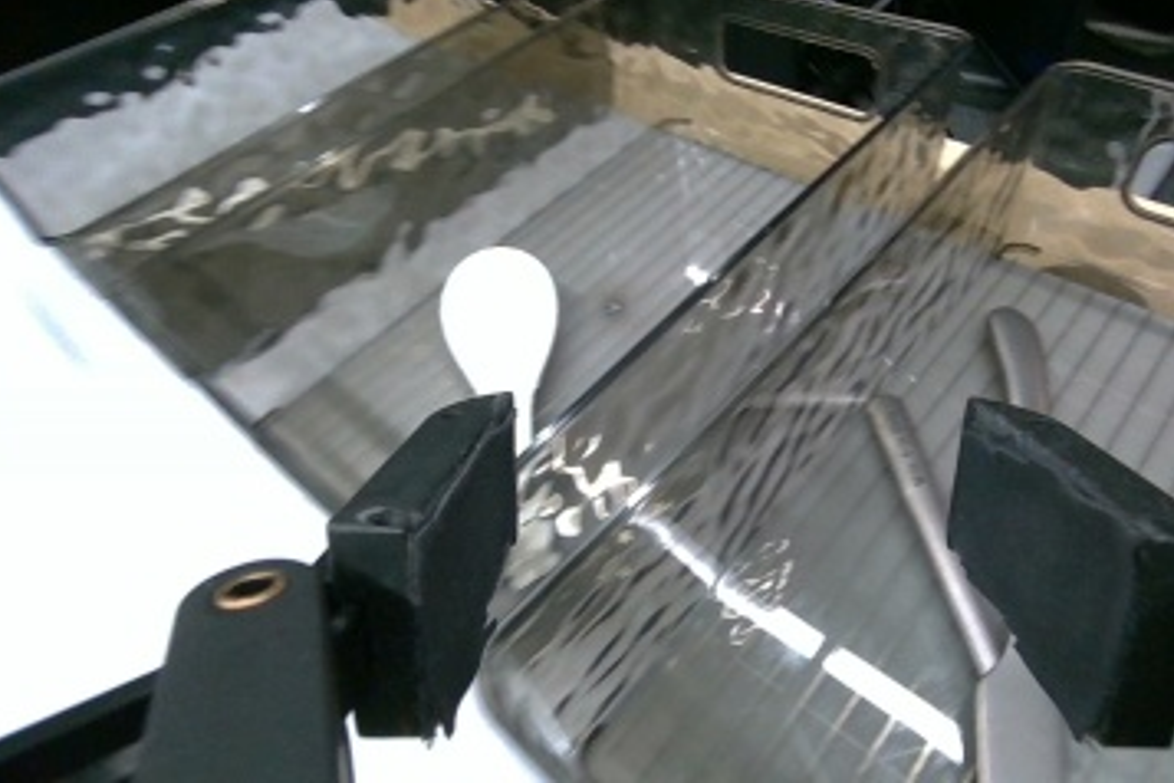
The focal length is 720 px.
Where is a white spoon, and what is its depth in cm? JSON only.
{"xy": [501, 294], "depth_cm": 27.4}
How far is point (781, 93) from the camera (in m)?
0.323
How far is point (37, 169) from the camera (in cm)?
33.9
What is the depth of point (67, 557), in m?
0.245
